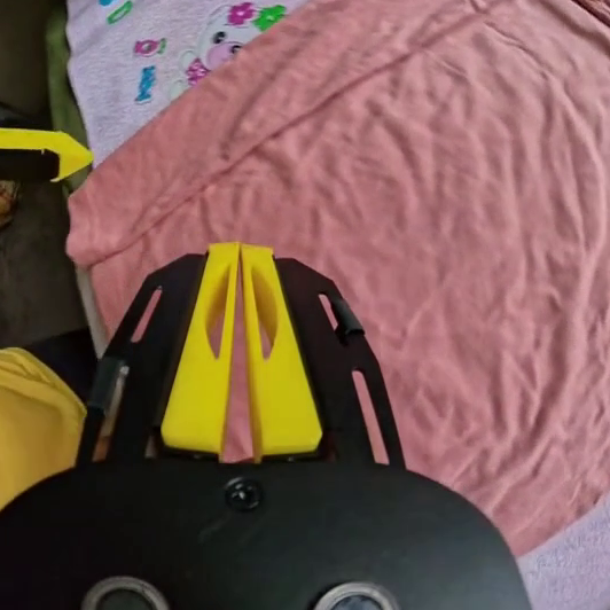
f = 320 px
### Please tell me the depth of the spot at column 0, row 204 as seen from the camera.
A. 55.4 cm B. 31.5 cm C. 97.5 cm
C

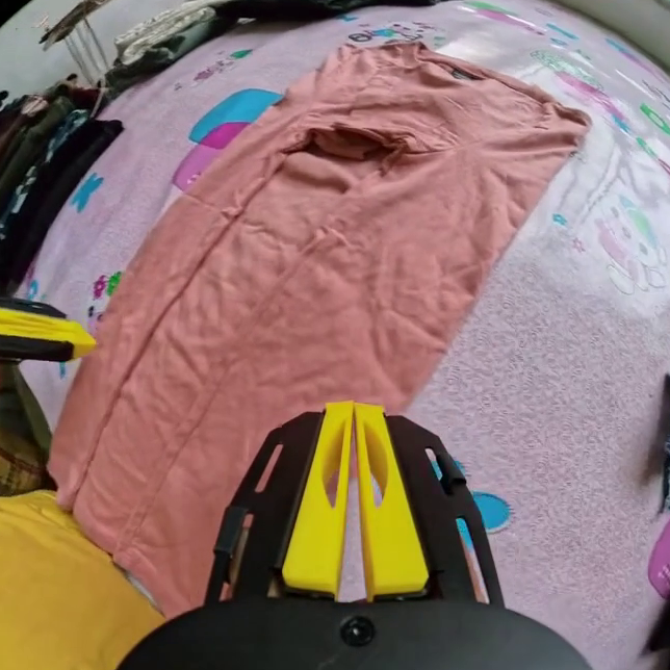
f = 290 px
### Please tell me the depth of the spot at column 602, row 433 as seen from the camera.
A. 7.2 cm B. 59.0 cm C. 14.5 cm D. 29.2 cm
C

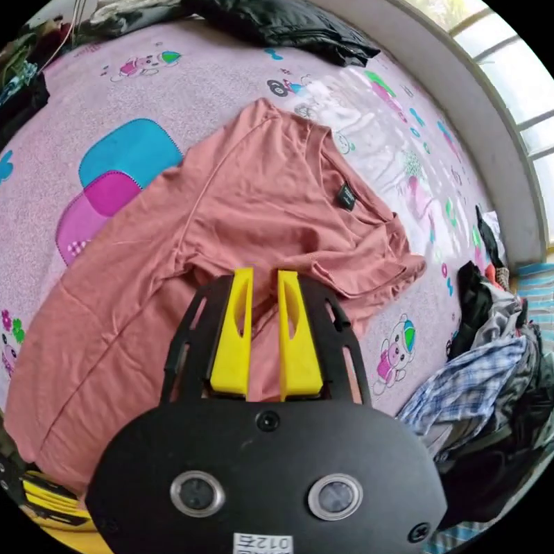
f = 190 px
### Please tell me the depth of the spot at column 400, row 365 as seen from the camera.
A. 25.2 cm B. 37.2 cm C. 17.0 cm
A

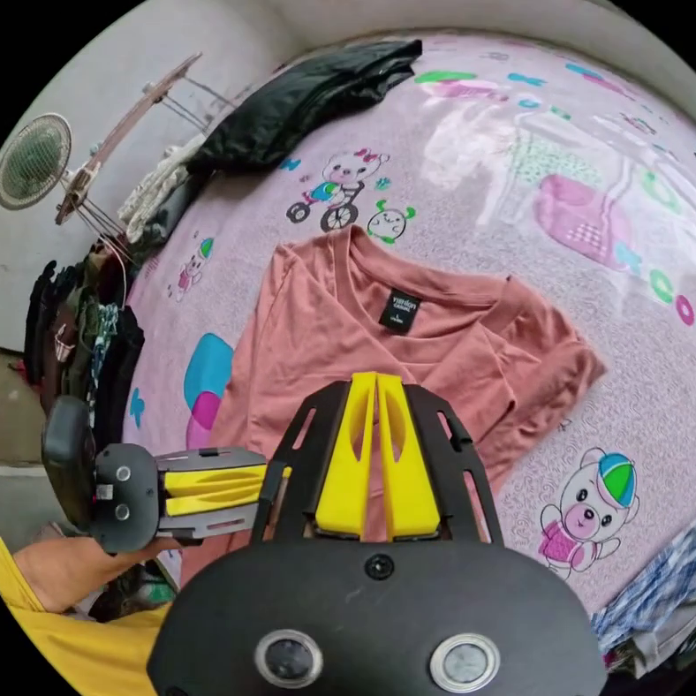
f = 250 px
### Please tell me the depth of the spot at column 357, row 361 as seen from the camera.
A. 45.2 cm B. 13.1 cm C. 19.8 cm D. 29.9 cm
C

